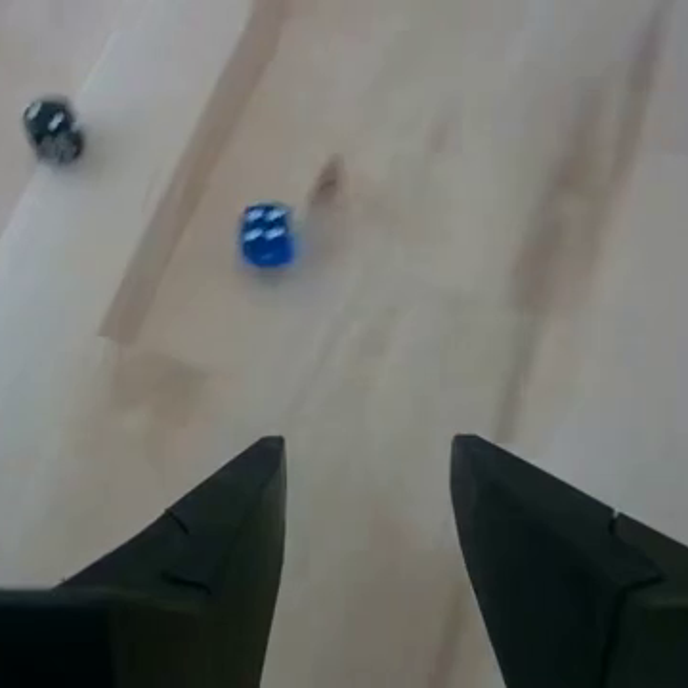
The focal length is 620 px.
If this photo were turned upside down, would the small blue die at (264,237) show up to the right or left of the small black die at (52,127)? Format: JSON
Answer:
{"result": "left"}
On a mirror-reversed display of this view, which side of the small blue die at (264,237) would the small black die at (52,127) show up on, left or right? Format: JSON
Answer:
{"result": "right"}
